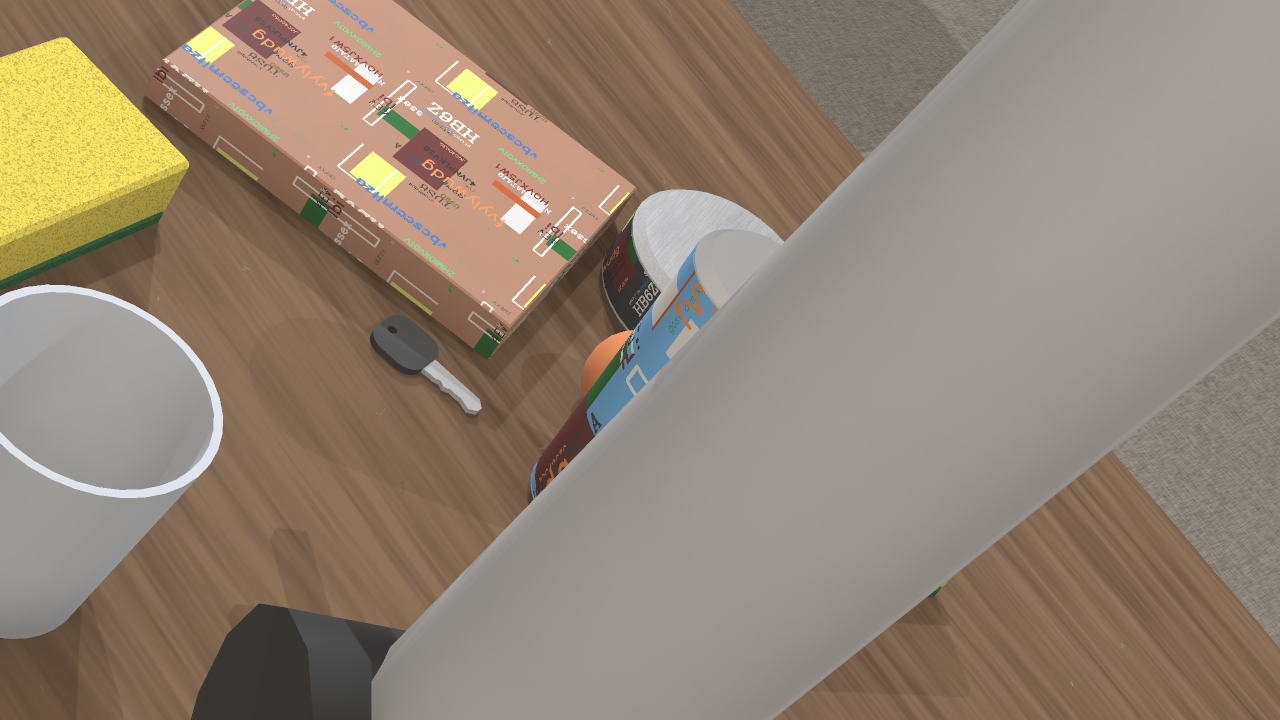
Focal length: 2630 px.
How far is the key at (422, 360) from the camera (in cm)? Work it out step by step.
True size ~ 5.1 cm
Endpoints: (380, 323), (478, 411)
Apparent size = sqrt((478 - 380)**2 + (411 - 323)**2) = 132 px
Depth = focal length * true size / apparent size = 2630 * 5.1 / 132 = 101.6 cm
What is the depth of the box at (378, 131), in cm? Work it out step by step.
True size ~ 17.1 cm
Endpoints: (225, 14), (563, 274)
Apparent size = sqrt((563 - 225)**2 + (274 - 14)**2) = 426 px
Depth = focal length * true size / apparent size = 2630 * 17.1 / 426 = 105.6 cm
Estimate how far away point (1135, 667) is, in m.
1.10
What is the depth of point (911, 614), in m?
1.05
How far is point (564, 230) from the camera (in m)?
1.07
